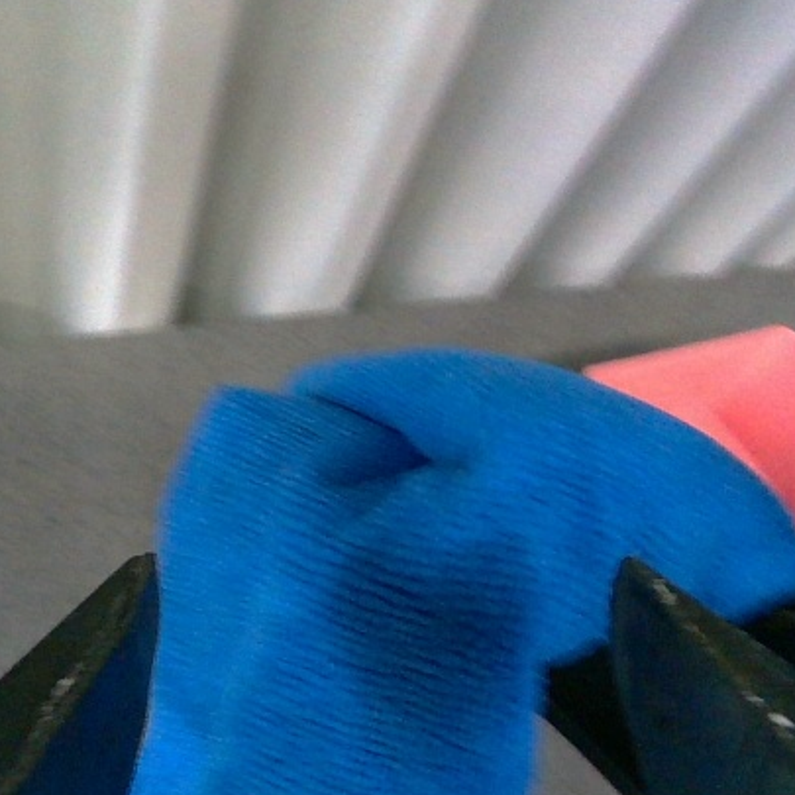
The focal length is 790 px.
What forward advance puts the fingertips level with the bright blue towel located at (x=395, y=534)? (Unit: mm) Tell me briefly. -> 20 millimeters along the approach axis.
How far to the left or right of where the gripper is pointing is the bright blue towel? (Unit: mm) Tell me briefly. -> Something like 6 millimeters right.
